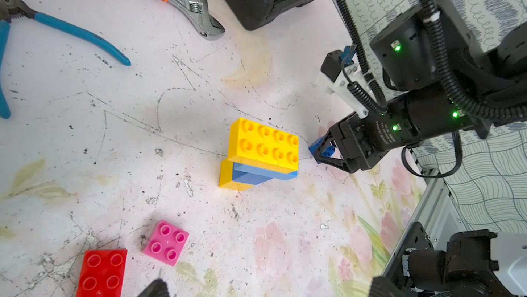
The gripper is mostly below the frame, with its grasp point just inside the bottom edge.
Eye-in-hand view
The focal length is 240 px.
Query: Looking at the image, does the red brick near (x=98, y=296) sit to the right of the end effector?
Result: no
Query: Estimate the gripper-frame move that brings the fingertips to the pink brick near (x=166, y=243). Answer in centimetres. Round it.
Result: 10 left, 9 down, 11 forward
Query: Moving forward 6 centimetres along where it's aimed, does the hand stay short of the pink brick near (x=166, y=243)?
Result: yes
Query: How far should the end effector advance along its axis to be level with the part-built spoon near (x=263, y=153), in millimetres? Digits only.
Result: 123
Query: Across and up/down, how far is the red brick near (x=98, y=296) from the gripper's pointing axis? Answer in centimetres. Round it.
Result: 14 left, 10 down
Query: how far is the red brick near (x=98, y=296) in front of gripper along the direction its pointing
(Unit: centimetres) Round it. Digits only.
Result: 7
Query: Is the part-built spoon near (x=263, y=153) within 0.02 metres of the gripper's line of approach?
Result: yes
